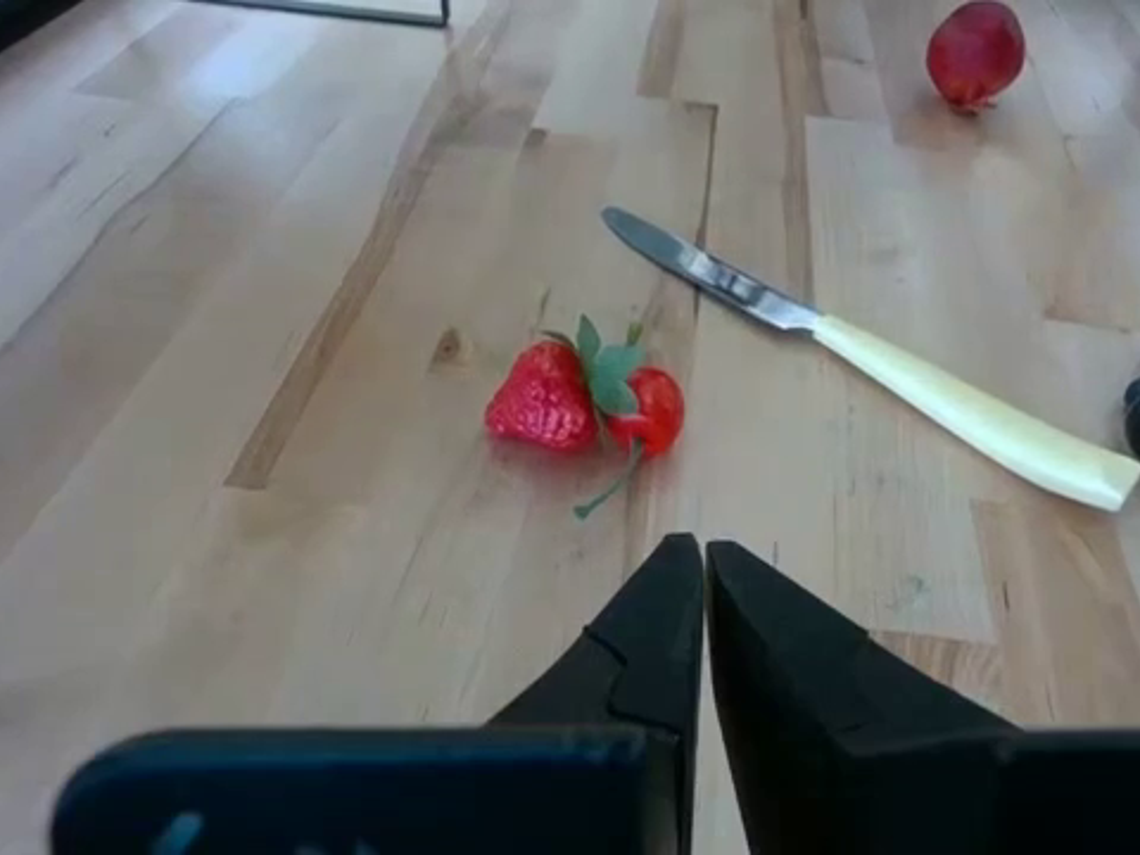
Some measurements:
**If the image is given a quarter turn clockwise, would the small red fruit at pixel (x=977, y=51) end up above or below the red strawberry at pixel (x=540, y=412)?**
below

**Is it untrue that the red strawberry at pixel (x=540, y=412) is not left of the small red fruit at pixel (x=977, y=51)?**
yes

